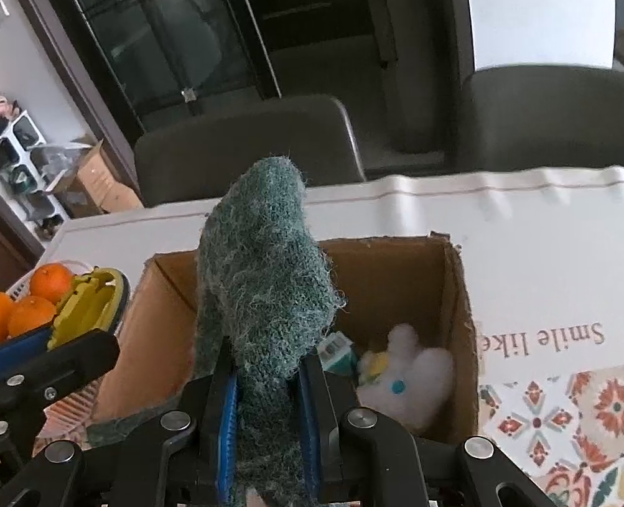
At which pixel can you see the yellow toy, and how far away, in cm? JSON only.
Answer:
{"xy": [89, 304], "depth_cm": 14.2}

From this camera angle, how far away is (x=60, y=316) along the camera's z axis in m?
0.13

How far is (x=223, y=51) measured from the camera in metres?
1.27

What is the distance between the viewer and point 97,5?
109.8 cm

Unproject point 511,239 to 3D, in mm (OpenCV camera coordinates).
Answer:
(237, -15, 409)

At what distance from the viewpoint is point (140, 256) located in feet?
1.76

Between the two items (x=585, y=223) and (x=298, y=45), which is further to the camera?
(x=298, y=45)

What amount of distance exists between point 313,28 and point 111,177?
207.6cm

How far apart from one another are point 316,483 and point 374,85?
2435 millimetres

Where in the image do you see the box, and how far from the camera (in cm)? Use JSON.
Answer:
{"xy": [458, 316], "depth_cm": 22.5}

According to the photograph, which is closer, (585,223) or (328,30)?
(585,223)

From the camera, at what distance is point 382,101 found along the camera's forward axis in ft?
6.73

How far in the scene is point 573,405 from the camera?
0.893 ft

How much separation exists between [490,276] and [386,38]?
1263mm

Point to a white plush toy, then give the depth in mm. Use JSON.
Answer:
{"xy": [415, 378], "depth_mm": 238}

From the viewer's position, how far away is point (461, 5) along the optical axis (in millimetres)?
956

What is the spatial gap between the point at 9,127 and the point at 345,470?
73.01 inches

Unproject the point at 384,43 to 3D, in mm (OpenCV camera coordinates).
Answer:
(307, -817, 1331)

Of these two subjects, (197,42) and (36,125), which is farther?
(36,125)

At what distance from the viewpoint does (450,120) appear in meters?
1.47
